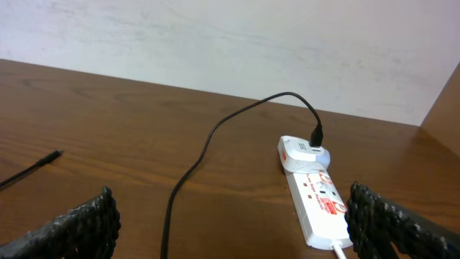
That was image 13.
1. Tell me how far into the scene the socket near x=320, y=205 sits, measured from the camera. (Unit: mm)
294 millimetres
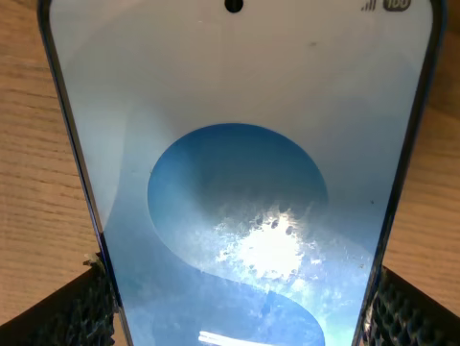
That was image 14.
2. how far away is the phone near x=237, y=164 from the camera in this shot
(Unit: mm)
72 millimetres
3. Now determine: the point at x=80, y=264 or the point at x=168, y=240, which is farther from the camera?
The point at x=80, y=264
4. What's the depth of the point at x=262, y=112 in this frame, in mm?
66 millimetres
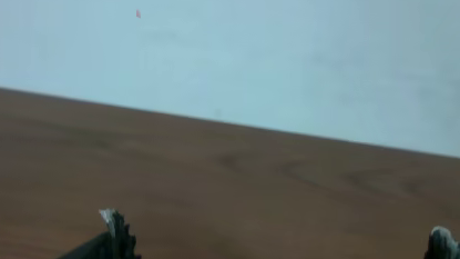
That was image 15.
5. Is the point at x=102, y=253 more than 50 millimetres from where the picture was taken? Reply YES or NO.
YES
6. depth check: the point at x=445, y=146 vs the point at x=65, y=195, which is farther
The point at x=445, y=146
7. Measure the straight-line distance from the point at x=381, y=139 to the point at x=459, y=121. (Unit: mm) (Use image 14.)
41 millimetres
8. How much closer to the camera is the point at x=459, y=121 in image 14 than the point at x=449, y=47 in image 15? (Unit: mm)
429 millimetres
